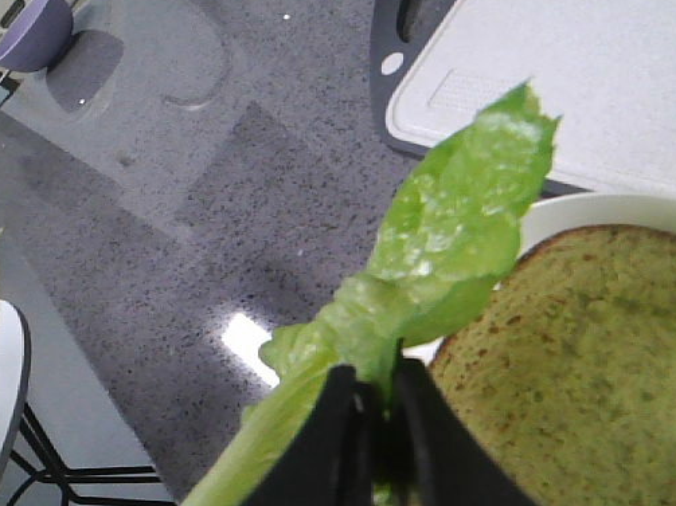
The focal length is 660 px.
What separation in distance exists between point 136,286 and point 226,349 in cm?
12.6

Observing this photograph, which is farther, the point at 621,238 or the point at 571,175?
the point at 571,175

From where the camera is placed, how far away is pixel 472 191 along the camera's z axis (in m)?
0.124

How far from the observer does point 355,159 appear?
0.363m

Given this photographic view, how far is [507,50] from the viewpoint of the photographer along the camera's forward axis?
31.7 centimetres

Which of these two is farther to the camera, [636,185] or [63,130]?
[63,130]

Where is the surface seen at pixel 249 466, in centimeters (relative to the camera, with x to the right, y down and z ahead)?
(-1.7, 4.0, 12.7)

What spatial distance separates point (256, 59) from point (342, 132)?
159 mm

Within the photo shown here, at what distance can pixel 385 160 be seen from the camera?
0.346 meters

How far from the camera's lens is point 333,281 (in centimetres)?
32.5

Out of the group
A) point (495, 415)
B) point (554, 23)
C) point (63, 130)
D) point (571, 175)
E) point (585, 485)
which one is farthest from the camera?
point (63, 130)

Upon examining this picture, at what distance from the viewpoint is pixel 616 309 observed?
0.190m

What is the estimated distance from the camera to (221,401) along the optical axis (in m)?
0.335

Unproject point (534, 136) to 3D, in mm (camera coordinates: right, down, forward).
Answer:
(35, -21, 118)

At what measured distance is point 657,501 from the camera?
159 mm

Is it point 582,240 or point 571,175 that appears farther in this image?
point 571,175

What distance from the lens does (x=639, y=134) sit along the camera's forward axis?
0.244 metres

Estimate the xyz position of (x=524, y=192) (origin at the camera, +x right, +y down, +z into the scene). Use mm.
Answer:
(34, -11, 118)

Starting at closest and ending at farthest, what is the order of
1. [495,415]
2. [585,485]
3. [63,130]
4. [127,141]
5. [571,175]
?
[585,485] < [495,415] < [571,175] < [127,141] < [63,130]

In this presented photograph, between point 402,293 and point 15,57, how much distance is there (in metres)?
0.907

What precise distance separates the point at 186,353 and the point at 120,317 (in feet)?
0.295

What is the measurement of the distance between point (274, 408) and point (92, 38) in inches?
32.65

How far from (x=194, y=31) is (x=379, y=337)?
566 millimetres
